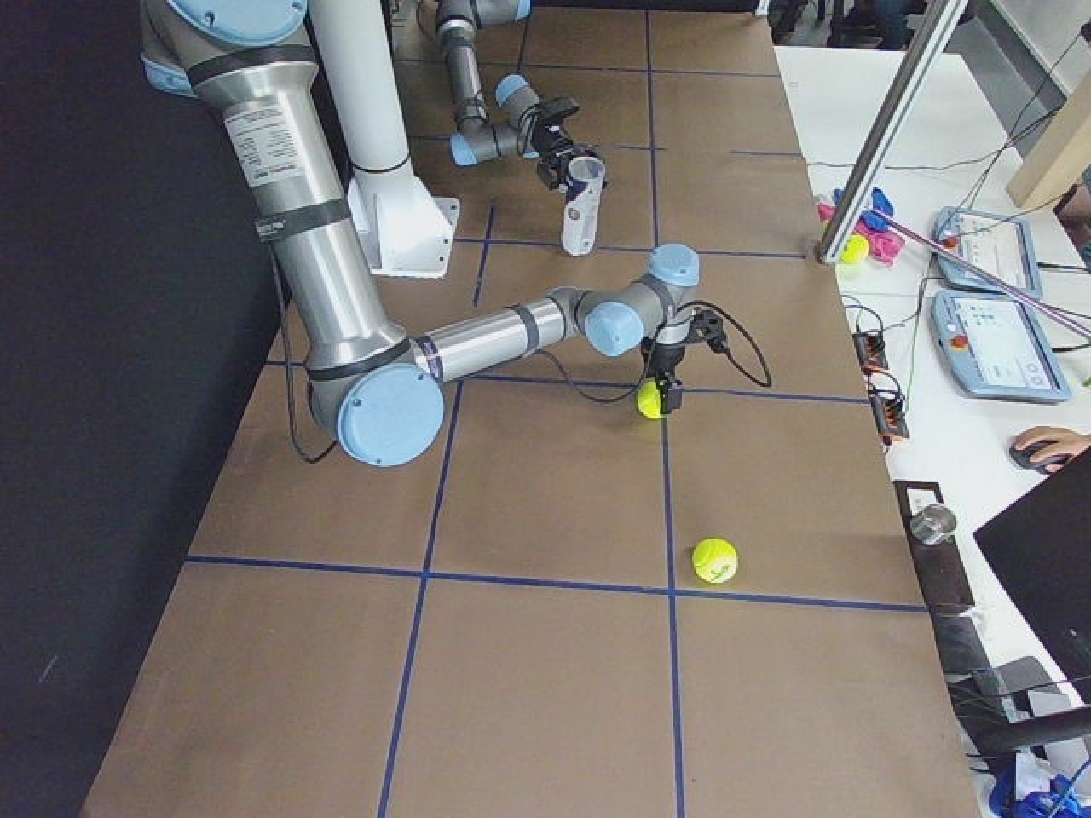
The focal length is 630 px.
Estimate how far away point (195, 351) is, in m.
1.175
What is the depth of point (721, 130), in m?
1.763
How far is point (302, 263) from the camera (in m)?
0.624
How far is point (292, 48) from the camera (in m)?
0.561
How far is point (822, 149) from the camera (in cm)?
187.8
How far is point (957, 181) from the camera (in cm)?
179.6
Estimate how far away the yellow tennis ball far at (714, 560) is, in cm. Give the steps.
Endpoints: (692, 560), (737, 560)
Physical size ≈ 6.7 cm
Apparent size = 737 - 692 = 45 px
Depth = focal length * physical size / apparent size = 630 * 6.7 / 45 = 93.8 cm
